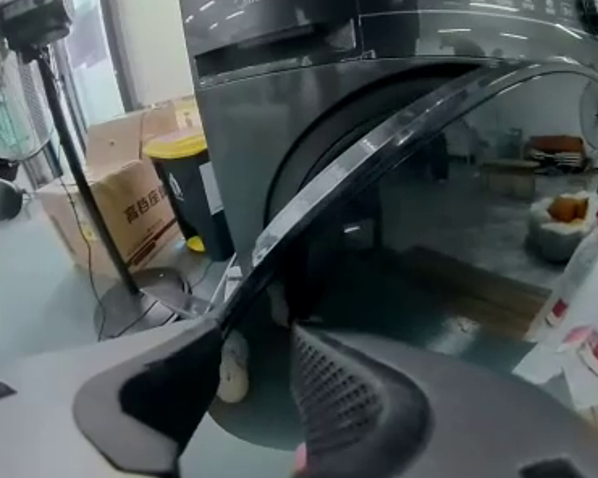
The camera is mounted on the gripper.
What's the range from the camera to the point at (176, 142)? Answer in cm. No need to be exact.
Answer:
78 centimeters
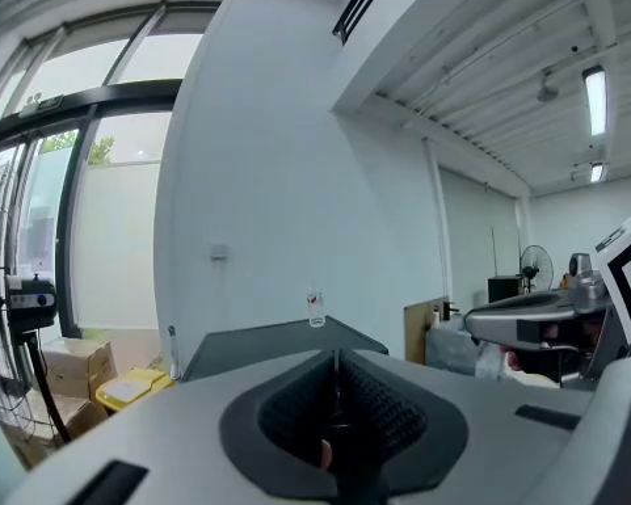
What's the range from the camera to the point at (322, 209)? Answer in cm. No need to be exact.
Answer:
142 centimeters
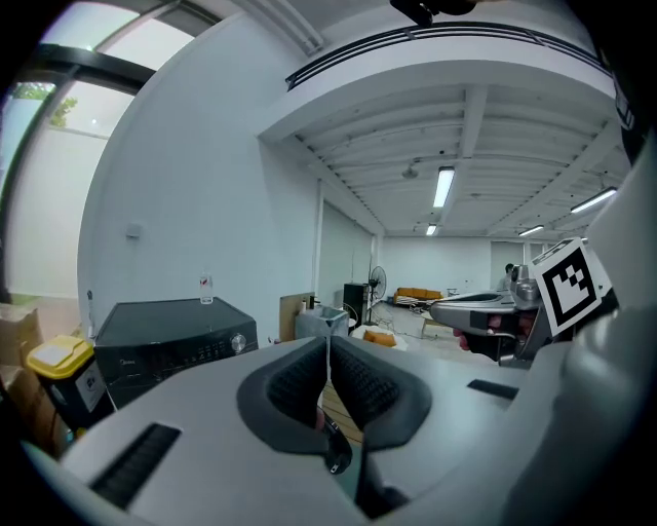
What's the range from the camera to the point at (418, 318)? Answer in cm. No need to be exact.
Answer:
395 centimeters
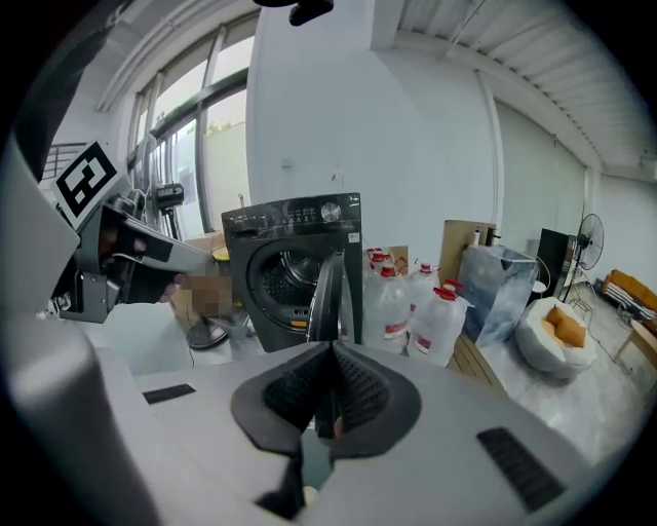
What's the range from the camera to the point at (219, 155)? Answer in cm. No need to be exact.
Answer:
147 centimeters
